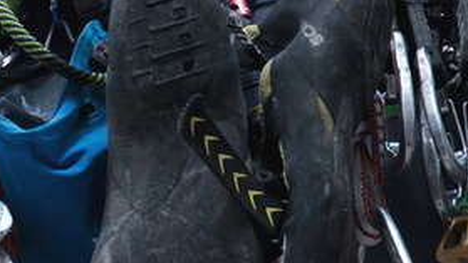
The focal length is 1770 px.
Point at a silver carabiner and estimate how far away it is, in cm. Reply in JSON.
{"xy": [403, 104], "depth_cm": 108.2}
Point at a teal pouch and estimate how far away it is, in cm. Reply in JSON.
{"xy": [51, 173], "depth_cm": 109.0}
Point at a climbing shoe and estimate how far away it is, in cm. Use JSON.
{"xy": [170, 203], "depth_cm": 101.8}
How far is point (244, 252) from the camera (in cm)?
100.7
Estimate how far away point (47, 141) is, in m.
1.089
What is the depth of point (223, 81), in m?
1.021
